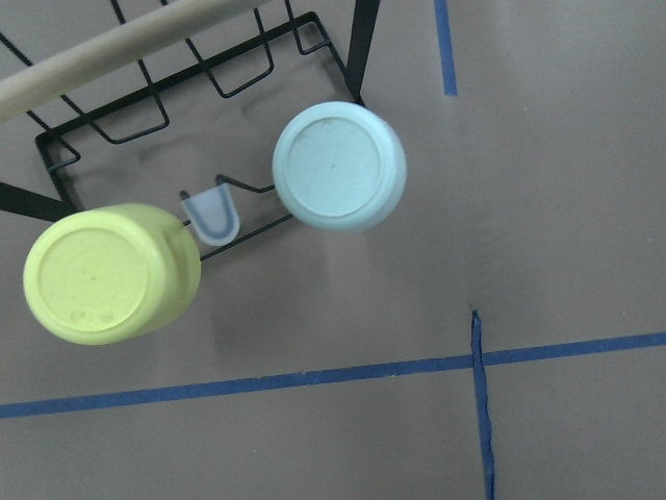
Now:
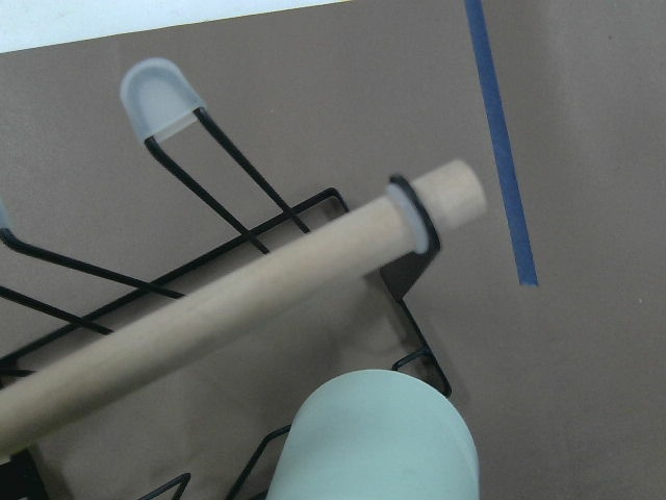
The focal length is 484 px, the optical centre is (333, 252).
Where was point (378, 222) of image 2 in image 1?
out of view
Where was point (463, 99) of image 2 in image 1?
out of view
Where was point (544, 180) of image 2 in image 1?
[466, 18]
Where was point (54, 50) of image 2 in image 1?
out of view
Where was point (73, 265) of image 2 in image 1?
hidden
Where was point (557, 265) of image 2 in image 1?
[471, 81]
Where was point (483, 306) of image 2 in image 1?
[417, 108]
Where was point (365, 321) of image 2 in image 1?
hidden
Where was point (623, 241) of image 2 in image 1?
[519, 66]
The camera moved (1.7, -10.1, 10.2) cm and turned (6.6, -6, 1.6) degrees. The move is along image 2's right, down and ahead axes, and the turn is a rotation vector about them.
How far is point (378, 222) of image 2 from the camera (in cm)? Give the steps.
In image 1: out of view, so can't triangulate
Depth ≈ 10.1 cm
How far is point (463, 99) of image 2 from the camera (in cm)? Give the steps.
In image 1: out of view, so can't triangulate
Depth ≈ 29.5 cm
